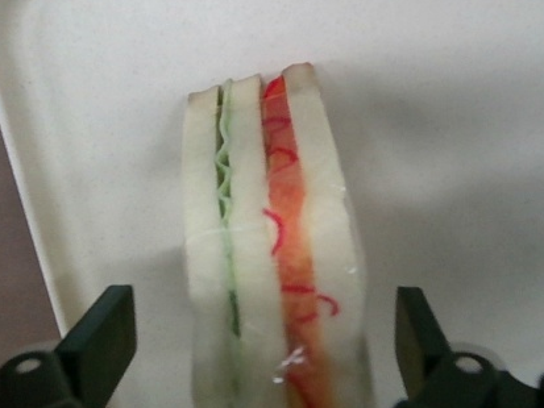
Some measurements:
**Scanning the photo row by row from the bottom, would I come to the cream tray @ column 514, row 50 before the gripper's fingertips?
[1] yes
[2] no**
2

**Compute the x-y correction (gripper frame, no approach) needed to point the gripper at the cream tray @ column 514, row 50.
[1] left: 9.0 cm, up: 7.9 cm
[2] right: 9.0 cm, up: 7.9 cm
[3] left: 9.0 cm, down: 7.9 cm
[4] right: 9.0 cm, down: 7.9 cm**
2

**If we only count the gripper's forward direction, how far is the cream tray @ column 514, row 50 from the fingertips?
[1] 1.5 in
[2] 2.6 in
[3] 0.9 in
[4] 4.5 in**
1

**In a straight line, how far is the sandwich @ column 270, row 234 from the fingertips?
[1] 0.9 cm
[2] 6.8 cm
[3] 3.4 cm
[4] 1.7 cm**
3

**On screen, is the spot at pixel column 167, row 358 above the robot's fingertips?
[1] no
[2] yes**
1

